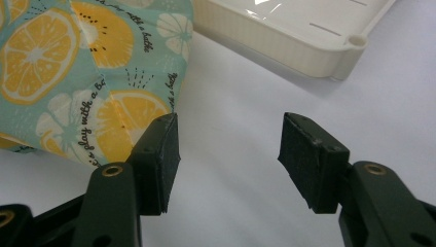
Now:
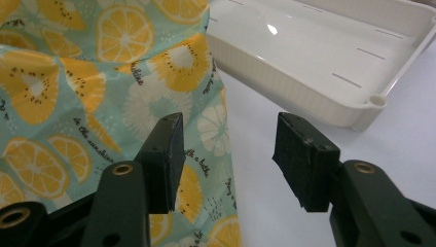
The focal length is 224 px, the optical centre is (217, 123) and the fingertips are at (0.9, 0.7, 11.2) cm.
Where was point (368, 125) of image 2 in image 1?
[349, 72]
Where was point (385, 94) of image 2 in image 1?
[365, 33]
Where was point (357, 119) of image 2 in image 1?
[336, 66]
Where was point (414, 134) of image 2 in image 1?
[398, 79]
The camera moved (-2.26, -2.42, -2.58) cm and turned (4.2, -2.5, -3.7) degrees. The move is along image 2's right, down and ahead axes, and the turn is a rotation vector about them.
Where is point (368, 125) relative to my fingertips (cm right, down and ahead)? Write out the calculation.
In image 1: (349, 72)
Lens distortion: small
With the camera's turn undone = (349, 72) rotated by (-4.2, 2.5, 3.7) degrees = (363, 97)
Disparity in y = 97 - 125 = -28 px
Pixels from centre = 97 - 123 = -26 px
Depth = (focal length * move down - pixels from centre * move ahead) / disparity = (224 * (-2.42) - (-26) * (-2.58)) / (-28) = (-542.08 - 67.08) / (-28) = -609.16 / (-28) = 21.8 cm
Right of the camera = (x - centre x) * depth / focal length = (368 - 217) * 21.8 / 224 = 14.7 cm
Down from the camera = (y - centre y) * depth / focal length = (125 - 123) * 21.8 / 224 = 0.2 cm
Offset = (right, down, depth) - fingertips = (14.7, 0.2, 21.8) - (0.9, 0.7, 11.2) = (13.8, -0.5, 10.6) cm
Would the fingertips close on that exact spot? no
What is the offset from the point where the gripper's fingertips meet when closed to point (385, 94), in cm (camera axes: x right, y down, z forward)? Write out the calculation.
In image 1: (365, 33)
Lens distortion: small
With the camera's turn undone = (365, 33) rotated by (-4.2, 2.5, 3.7) degrees = (381, 59)
Disparity in y = 59 - 94 = -35 px
Pixels from centre = 59 - 123 = -64 px
Depth = (focal length * move down - pixels from centre * move ahead) / disparity = (224 * (-2.42) - (-64) * (-2.58)) / (-35) = (-542.08 - 165.12) / (-35) = -707.2 / (-35) = 20.2 cm
Right of the camera: about 15.3 cm
Down from the camera: about -2.6 cm
Offset = (right, down, depth) - fingertips = (15.3, -2.6, 20.2) - (0.9, 0.7, 11.2) = (14.4, -3.3, 9.0) cm
Would the fingertips close on that exact spot? no
